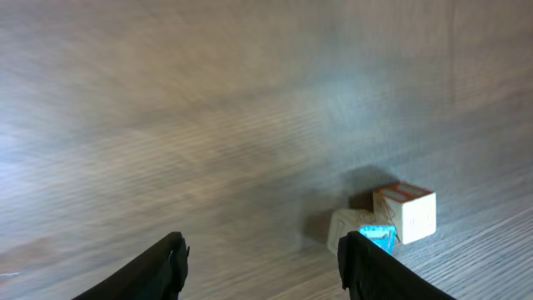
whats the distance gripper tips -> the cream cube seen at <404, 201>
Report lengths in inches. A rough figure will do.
5 inches in a straight line.

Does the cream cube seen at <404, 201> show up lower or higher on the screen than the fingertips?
The cream cube seen at <404, 201> is higher in the image.

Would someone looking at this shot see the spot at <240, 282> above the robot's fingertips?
No.

